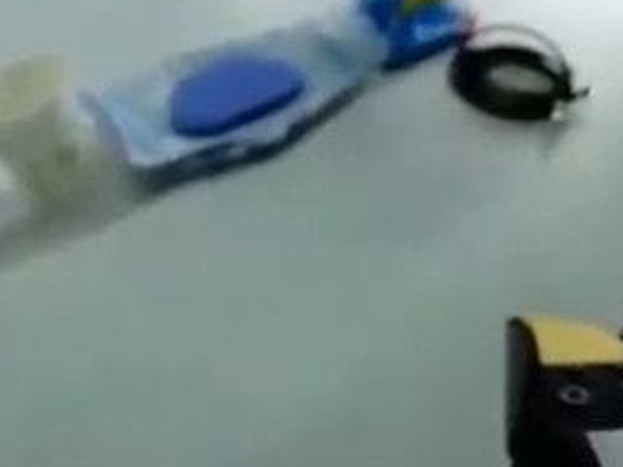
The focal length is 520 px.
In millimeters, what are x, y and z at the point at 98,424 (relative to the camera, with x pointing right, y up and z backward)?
(-97, -98, -225)

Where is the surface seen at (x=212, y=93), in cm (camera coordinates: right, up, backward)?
(-7.3, 10.4, -37.2)

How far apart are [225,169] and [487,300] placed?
18.9cm

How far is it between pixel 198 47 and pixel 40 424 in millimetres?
359

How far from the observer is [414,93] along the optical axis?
0.40 meters

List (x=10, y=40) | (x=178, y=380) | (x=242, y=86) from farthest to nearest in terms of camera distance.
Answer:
(x=10, y=40) → (x=242, y=86) → (x=178, y=380)

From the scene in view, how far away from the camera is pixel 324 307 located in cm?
27.4

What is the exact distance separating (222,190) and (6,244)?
0.485ft

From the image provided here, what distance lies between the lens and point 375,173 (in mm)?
339

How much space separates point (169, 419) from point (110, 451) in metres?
0.03

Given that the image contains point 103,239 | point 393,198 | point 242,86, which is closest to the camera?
point 103,239

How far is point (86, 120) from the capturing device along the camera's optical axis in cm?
37.6

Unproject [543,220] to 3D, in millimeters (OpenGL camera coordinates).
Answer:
(149, 2, -309)

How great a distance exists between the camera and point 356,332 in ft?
0.87

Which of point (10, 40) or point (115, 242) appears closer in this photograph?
point (115, 242)

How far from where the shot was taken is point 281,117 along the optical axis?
36.3cm

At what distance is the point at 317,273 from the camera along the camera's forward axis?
0.947 feet

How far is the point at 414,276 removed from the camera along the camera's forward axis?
287 millimetres

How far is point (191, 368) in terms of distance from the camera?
249mm

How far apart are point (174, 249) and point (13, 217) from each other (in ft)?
0.39

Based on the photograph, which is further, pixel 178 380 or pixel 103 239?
pixel 103 239

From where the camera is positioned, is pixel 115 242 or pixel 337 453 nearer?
pixel 337 453

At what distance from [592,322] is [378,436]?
0.13m
